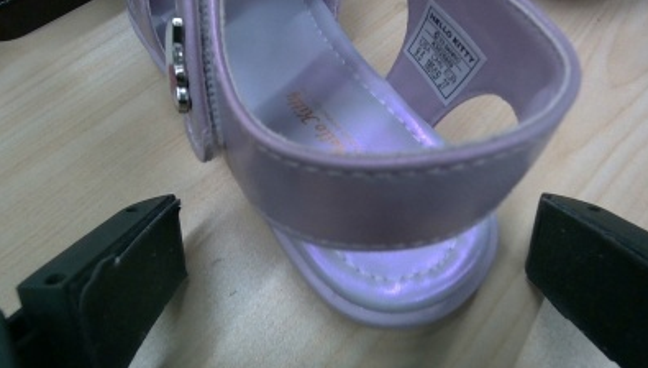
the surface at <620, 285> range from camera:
6 centimetres
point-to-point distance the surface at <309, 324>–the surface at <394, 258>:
3 centimetres
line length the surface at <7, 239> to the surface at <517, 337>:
14 centimetres
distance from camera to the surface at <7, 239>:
10 centimetres
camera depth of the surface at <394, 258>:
9 centimetres
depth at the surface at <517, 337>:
9 centimetres
